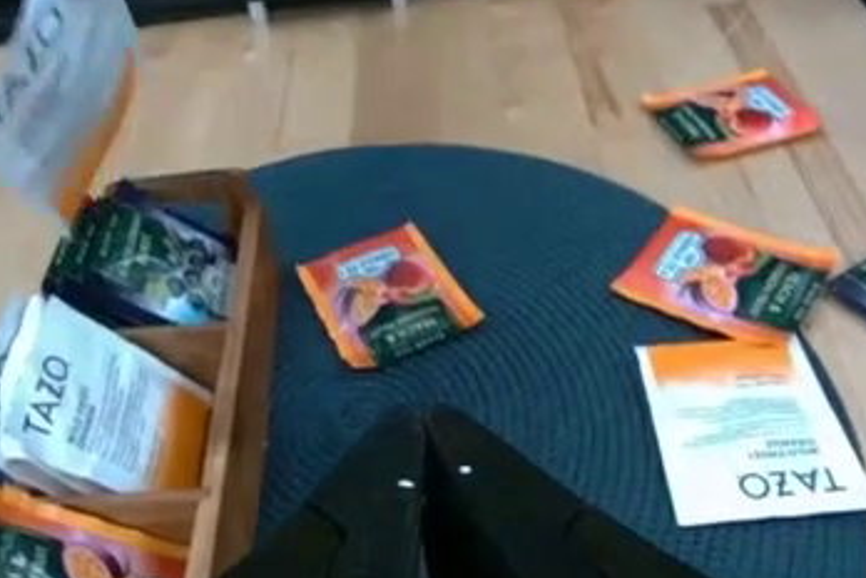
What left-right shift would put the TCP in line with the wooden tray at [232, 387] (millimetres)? From here, 54 millimetres left.
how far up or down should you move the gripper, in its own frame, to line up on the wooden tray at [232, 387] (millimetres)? The up/down move of the end effector in its own frame that lines it up with the wooden tray at [232, 387] is 79 millimetres down.
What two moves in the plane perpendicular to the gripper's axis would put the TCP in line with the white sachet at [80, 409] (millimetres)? It's 107 millimetres left and 81 millimetres down in the gripper's frame.
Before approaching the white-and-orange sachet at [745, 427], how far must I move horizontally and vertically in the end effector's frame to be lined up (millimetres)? Go 143 millimetres right and 95 millimetres down.
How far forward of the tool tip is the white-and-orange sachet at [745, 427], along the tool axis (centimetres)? It's 17.8 centimetres.
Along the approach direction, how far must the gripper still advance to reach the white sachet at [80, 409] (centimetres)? Around 16.5 centimetres forward.
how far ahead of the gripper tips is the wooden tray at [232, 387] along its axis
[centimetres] Roughly 18.0 centimetres ahead of the tips.
